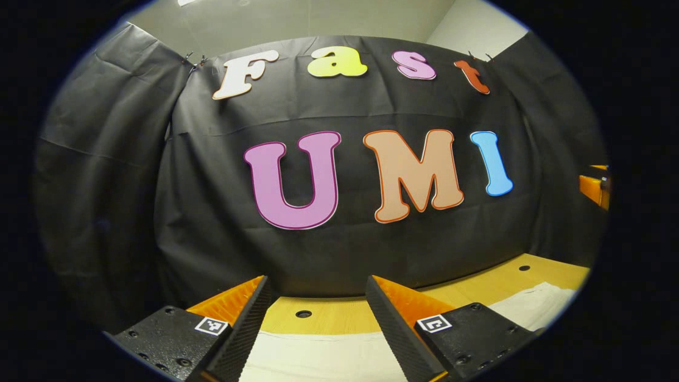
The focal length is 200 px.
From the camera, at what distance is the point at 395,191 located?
53.5 cm

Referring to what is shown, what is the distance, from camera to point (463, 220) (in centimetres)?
54.4

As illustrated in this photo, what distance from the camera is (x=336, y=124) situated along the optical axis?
559mm

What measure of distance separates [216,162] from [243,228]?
0.260 m

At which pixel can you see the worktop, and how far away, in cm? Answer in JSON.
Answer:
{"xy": [351, 317], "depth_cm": 46.5}

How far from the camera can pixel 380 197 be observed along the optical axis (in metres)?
0.534

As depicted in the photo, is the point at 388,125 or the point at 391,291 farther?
the point at 388,125

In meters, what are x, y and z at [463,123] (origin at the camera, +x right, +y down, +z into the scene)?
(0.468, -0.280, 0.577)

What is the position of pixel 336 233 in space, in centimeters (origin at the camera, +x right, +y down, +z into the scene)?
(-0.7, 13.4, 53.5)

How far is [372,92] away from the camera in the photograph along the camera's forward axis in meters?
0.584

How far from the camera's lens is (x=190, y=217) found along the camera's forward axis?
0.514 meters

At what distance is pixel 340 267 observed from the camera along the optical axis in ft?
1.794

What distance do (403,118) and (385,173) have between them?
0.219 metres

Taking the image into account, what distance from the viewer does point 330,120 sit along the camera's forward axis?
1.841 feet

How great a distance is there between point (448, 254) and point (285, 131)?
690mm

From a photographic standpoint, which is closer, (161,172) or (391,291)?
(391,291)

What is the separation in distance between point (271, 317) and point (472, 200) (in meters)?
0.777
